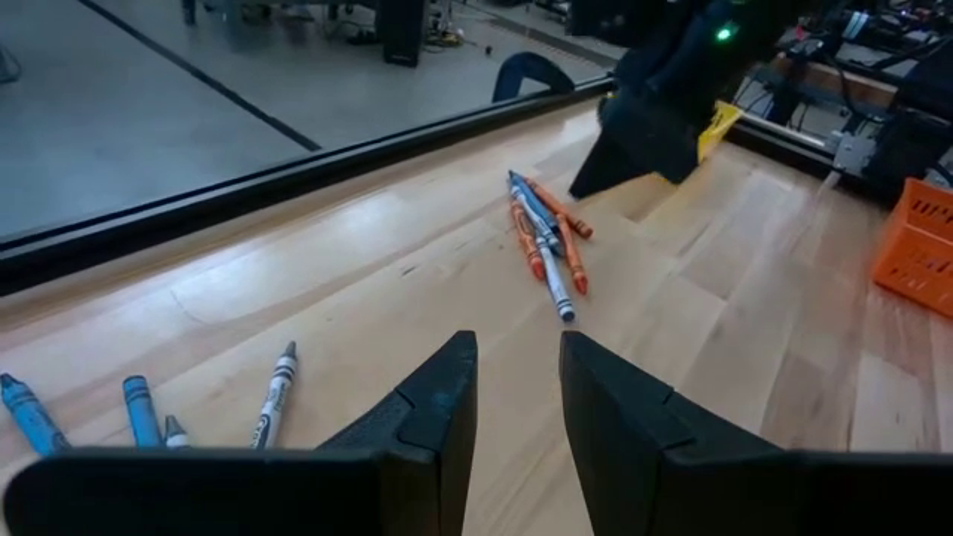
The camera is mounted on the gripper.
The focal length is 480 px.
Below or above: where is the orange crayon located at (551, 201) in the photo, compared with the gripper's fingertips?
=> above
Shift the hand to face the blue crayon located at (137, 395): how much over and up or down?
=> left 6.0 inches, then down 2.3 inches
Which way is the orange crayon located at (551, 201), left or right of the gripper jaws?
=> right
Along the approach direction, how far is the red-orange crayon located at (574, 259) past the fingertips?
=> 8.8 inches
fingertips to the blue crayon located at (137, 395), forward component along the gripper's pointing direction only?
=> 2.8 inches
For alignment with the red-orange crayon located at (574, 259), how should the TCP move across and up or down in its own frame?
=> right 2.2 inches, then down 2.0 inches
